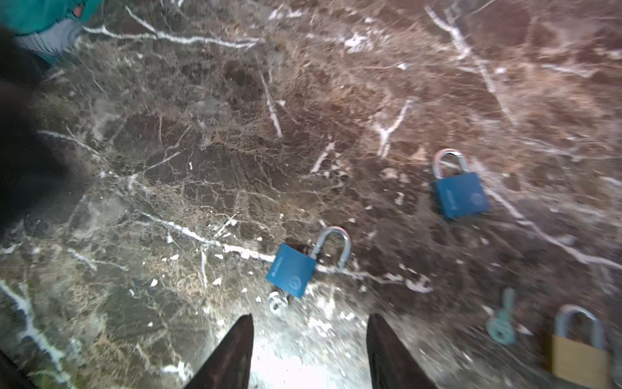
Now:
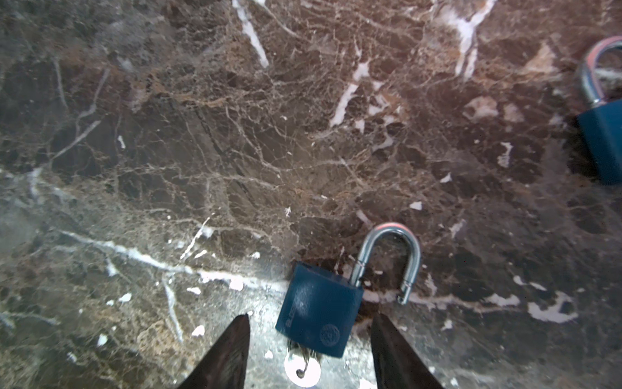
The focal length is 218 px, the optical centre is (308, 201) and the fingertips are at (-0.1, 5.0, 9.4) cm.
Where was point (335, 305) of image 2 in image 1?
[300, 266]
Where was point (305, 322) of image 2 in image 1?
[282, 275]
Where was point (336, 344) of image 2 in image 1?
[298, 289]
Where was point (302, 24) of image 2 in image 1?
[302, 119]
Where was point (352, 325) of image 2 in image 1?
[308, 281]
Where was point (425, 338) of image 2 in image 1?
[349, 296]
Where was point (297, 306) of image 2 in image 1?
[279, 265]
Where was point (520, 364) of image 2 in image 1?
[400, 314]
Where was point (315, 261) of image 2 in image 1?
[293, 245]
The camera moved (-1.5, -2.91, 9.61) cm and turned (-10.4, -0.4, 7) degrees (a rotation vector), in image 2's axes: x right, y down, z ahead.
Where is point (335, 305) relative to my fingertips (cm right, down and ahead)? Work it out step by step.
Same point in image 1: (300, 266)
Lens distortion: small
With the camera's turn undone = (300, 266) rotated by (10.4, 0.4, -7) degrees = (307, 225)
Disparity in y = 225 − 305 = -80 px
Pixels from centre = 225 − 201 = 24 px
Depth = (focal length × move down − pixels from centre × move ahead) / disparity = (218 × (-2.91) − 24 × 9.61) / (-80) = (-634.38 − 230.64) / (-80) = -865.02 / (-80) = 10.8 cm
Right of the camera ≈ 1.3 cm
Down from the camera ≈ 4.8 cm
Offset = (right, down, depth) − fingertips = (1.3, 4.8, 10.8) − (-0.1, 5.0, 9.4) = (1.4, -0.2, 1.4) cm
Would closing now pinch that exact spot? maybe
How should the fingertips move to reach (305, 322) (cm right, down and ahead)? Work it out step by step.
Same point in image 1: (282, 275)
Lens distortion: small
With the camera's turn undone = (282, 275) rotated by (10.4, 0.4, -7) degrees = (291, 235)
Disparity in y = 235 − 322 = -87 px
Pixels from centre = 235 − 201 = 34 px
Depth = (focal length × move down − pixels from centre × move ahead) / disparity = (218 × (-2.91) − 34 × 9.61) / (-87) = (-634.38 − 326.74) / (-87) = -961.12 / (-87) = 11.0 cm
Right of the camera ≈ -0.1 cm
Down from the camera ≈ 5.7 cm
Offset = (right, down, depth) − fingertips = (-0.1, 5.7, 11.0) − (-0.1, 5.0, 9.4) = (0.0, 0.7, 1.6) cm
Would closing now pinch that exact spot? maybe
